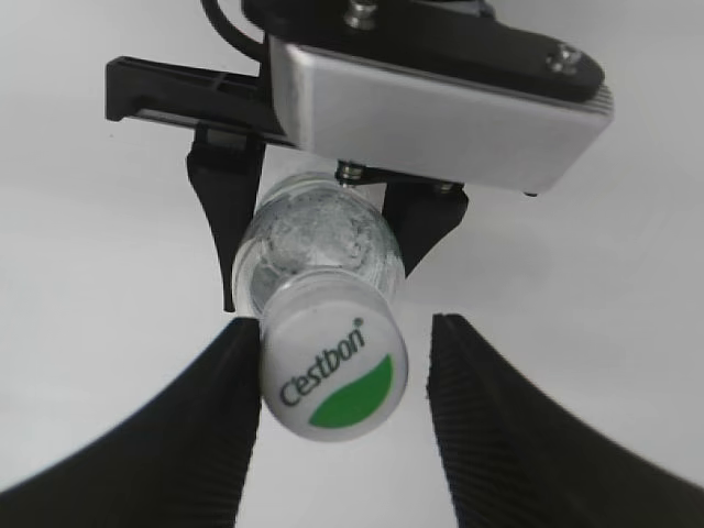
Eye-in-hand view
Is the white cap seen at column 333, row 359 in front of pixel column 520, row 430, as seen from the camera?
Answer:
no
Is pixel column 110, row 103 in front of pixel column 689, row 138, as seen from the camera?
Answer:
yes
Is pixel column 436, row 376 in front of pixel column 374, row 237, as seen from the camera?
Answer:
yes
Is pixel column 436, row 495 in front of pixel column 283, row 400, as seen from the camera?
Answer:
no
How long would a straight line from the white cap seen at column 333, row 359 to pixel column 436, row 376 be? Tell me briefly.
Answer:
I get 1 inch.
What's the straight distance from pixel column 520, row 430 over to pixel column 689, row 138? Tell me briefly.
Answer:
Roughly 11 inches.
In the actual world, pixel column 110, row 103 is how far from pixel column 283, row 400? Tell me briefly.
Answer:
My estimate is 4 inches.
